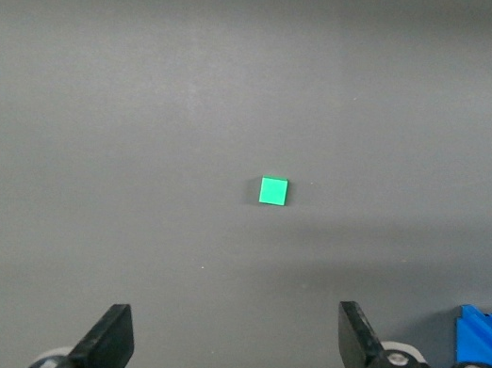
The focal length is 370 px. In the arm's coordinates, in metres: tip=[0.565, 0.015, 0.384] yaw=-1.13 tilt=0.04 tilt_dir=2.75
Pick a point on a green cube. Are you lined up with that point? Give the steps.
Green cube: at (273, 191)
Where the gripper would land: (260, 203)
Gap right in the picture ≈ 0.020 m
Gap up in the picture ≈ 0.018 m
Picture right, in the arm's axes = (cos(yaw), sin(yaw)) = (cos(-1.13), sin(-1.13)) = (0.427, -0.904)
Picture up, in the arm's axes = (-sin(yaw), cos(yaw)) = (0.904, 0.427)
Move = gap right × picture right + gap up × picture up = 0.020 × (0.427, -0.904) + 0.018 × (0.904, 0.427) = (0.025, -0.010) m
Target = tip + move = (0.565, 0.015) + (0.025, -0.010) = (0.590, 0.005) m
Length of the move = √(0.025² + (-0.010)²) = 0.027 m
Lined up (within 0.02 m)? 0.027 ≥ 0.02, so no
